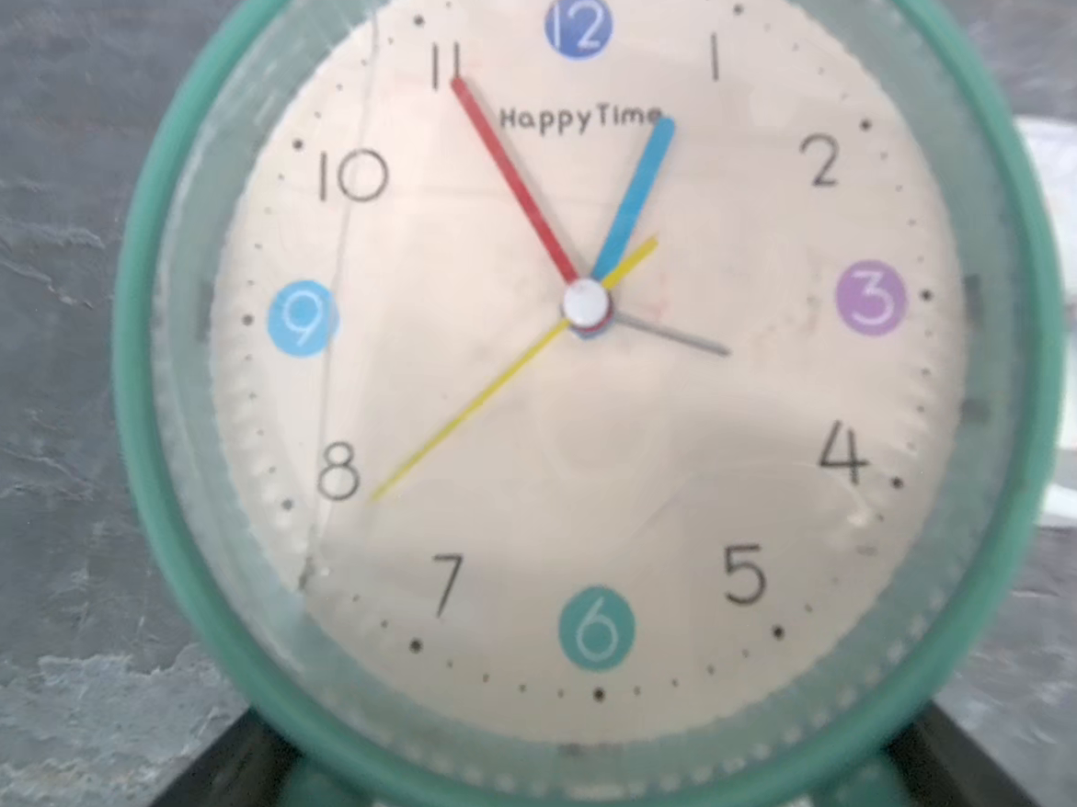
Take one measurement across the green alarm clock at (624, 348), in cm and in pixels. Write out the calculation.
Actual span ≈ 12.7 cm
Edge pixels: (114, 355), (1061, 343)
Span in pixels = √((1061 - 114)² + (355 - 343)²) = 947 px
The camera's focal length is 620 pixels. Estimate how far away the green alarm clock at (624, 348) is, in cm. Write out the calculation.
Depth = focal length · actual span / span in pixels = 620 · 12.7 / 947 = 8.3 cm
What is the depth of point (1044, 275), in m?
0.083
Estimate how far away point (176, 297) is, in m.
0.088
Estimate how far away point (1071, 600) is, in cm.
17.1
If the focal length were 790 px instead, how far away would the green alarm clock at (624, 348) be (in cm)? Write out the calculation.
Depth = focal length · actual span / span in pixels = 790 · 12.7 / 947 = 10.6 cm
